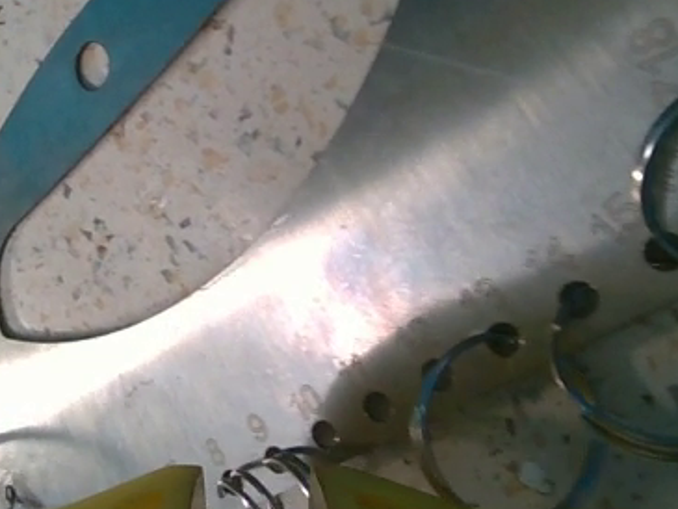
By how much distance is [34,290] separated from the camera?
13.5 centimetres

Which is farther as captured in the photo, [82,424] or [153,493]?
[82,424]

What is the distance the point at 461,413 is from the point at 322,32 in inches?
2.17

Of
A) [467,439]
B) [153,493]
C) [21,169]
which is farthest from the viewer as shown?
[21,169]

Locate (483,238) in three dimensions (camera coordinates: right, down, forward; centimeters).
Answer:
(1.8, -0.2, 9.5)

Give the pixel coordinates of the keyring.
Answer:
(647,171)

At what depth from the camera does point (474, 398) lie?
9.9cm

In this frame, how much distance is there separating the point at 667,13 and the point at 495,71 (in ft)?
0.06

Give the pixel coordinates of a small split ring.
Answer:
[281, 495]

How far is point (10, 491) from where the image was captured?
0.481ft

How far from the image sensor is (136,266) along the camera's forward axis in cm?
12.2

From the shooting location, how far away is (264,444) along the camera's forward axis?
4.54 inches

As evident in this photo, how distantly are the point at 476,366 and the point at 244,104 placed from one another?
1.95 inches

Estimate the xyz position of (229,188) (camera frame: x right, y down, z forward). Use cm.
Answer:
(-1.7, -1.0, 11.1)

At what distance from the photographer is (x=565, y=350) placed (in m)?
0.09

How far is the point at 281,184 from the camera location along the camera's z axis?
0.351ft

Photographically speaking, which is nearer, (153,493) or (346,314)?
(153,493)

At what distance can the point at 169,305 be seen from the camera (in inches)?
4.74

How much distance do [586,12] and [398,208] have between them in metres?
0.03
